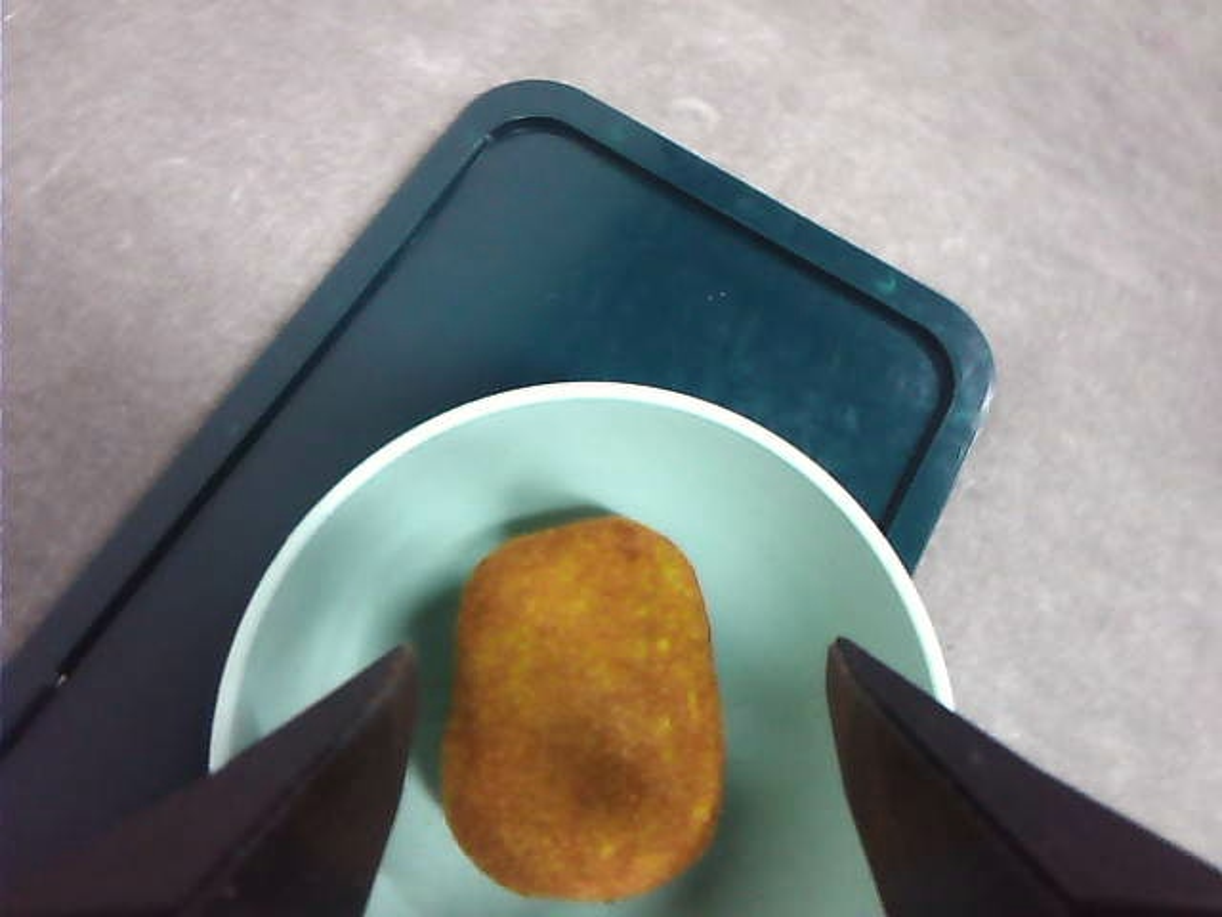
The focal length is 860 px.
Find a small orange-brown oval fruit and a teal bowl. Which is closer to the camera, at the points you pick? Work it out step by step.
Small orange-brown oval fruit: at (583, 749), depth ≈ 15.4 cm
Teal bowl: at (795, 568), depth ≈ 17.5 cm
Depths: 15.4 < 17.5
Answer: small orange-brown oval fruit
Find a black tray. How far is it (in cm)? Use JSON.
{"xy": [558, 243], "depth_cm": 23.8}
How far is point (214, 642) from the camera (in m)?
0.194
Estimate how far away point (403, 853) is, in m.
0.181
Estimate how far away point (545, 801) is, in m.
0.153
